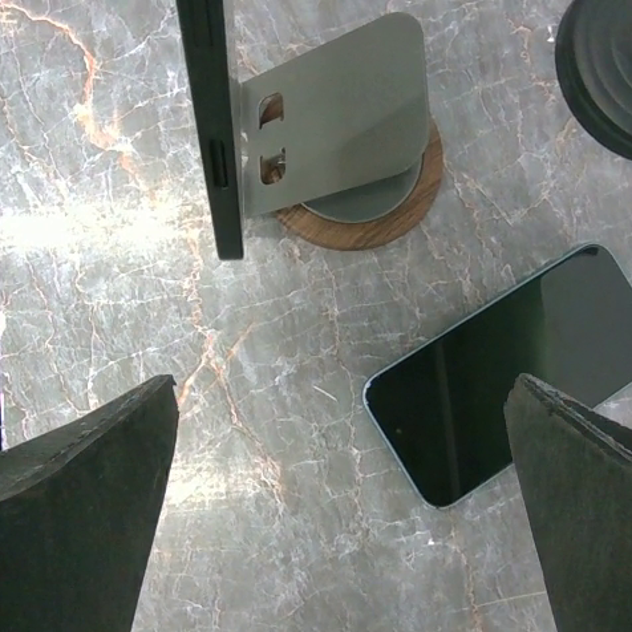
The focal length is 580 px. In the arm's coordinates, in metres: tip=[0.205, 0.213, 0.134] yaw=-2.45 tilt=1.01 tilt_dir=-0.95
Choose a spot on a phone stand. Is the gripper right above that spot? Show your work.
Phone stand: at (340, 138)
Where the gripper would land: (315, 387)
Error right in the picture ~ 0.007 m
Error up in the picture ~ 0.102 m
Picture right, in the arm's axes = (cos(yaw), sin(yaw)) = (cos(-2.45), sin(-2.45)) = (-0.770, -0.638)
Picture up, in the arm's axes = (-sin(yaw), cos(yaw)) = (0.638, -0.770)
Move = error right * picture right + error up * picture up = 0.007 * (-0.770, -0.638) + 0.102 * (0.638, -0.770) = (0.060, -0.083) m
Target = tip + move = (0.205, 0.213) + (0.060, -0.083) = (0.265, 0.130) m
Length of the move = sqrt(0.060**2 + (-0.083)**2) = 0.102 m
Lined up (within 0.02 m)? 0.102 >= 0.02, so no
